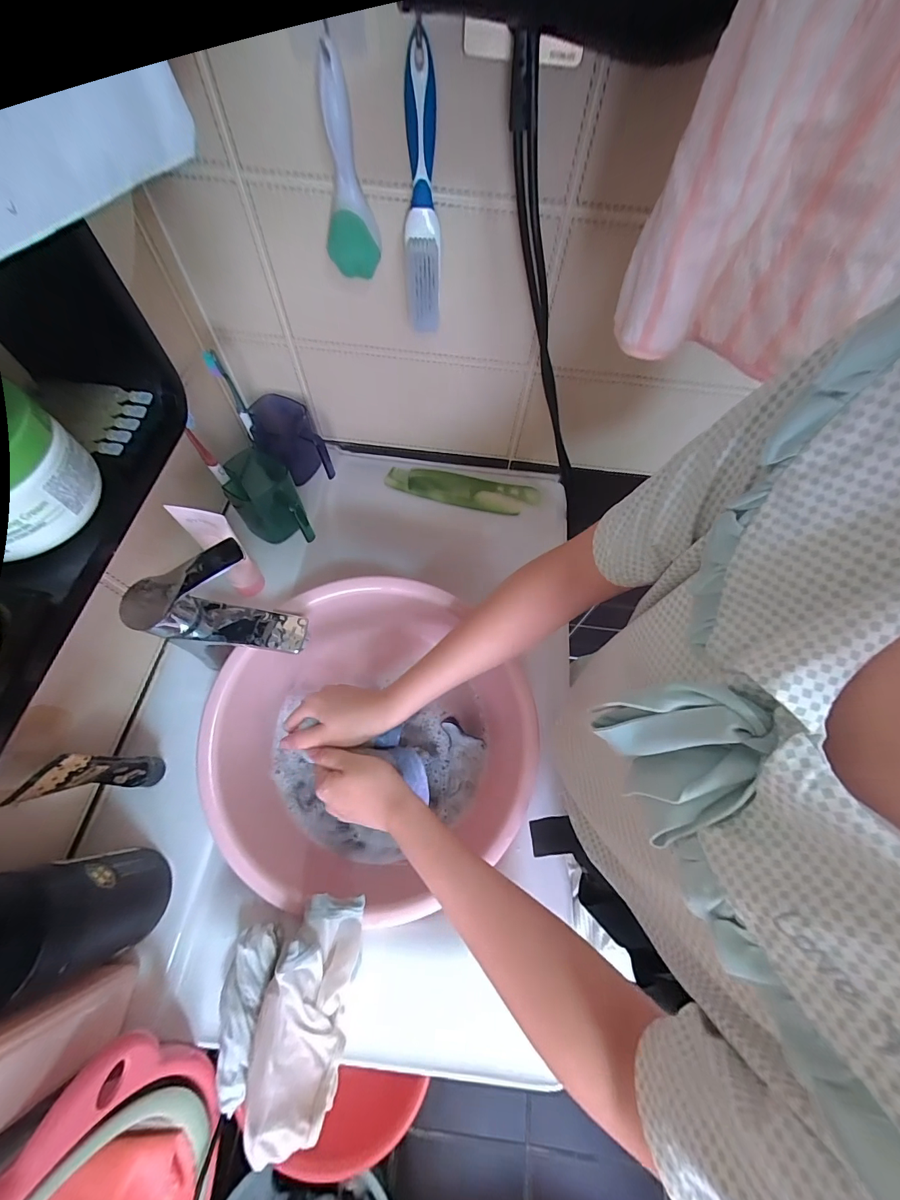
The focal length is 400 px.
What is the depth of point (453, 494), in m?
0.634
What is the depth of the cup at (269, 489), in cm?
53.6
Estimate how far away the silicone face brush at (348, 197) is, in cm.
35.4
